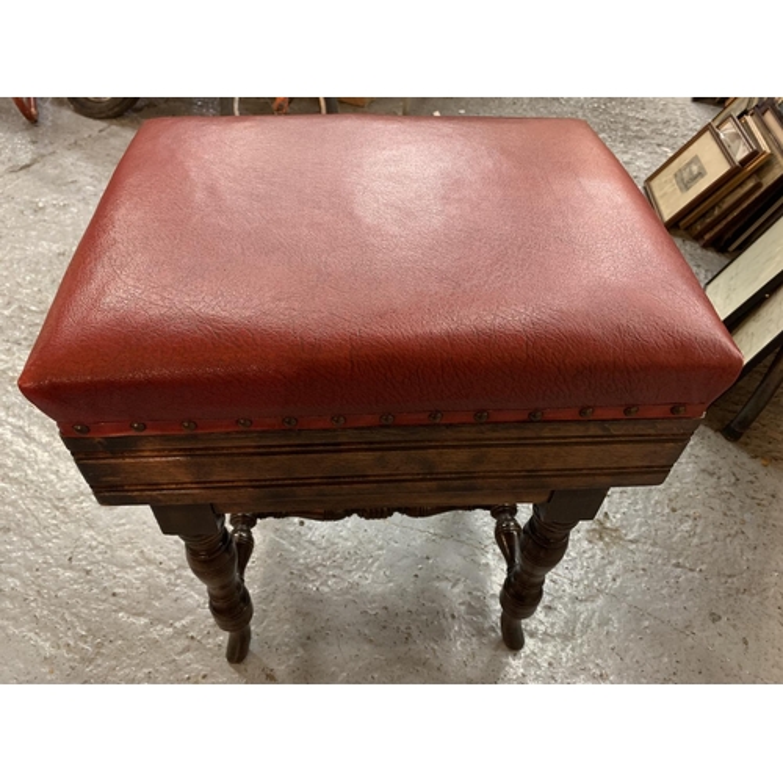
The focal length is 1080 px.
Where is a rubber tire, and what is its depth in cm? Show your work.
Position in the image: (102, 107)
Edges: (74, 107), (137, 102)
Span in pixels = √((137 − 74)² + (107 − 102)²) = 63 px
Actual span ≈ 11.2 cm
Distance from the camera = focal length × actual span ÷ span in pixels = 1080 × 11.2 ÷ 63 = 192.0 cm
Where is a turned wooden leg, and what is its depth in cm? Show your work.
Position in the image: (536, 552)
Edges: (503, 639), (566, 490)
Span in pixels = √((566 − 503)² + (639 − 490)²) = 162 px
Actual span ≈ 15.4 cm
Distance from the camera = focal length × actual span ÷ span in pixels = 1080 × 15.4 ÷ 162 = 102.7 cm
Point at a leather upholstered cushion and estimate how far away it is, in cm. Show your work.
Position in the image: (371, 285)
Edges: (58, 292), (697, 285)
Span in pixels = √((697 − 58)² + (292 − 285)²) = 639 px
Actual span ≈ 50.2 cm
Distance from the camera = focal length × actual span ÷ span in pixels = 1080 × 50.2 ÷ 639 = 84.8 cm
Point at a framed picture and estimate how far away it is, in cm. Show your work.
Position in the image: (689, 176)
Edges: (655, 210), (722, 143)
Span in pixels = √((722 − 655)² + (210 − 143)²) = 95 px
Actual span ≈ 15.0 cm
Distance from the camera = focal length × actual span ÷ span in pixels = 1080 × 15.0 ÷ 95 = 170.5 cm
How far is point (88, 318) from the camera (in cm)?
82.4
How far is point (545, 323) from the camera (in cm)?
83.0
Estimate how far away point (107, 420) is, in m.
0.831
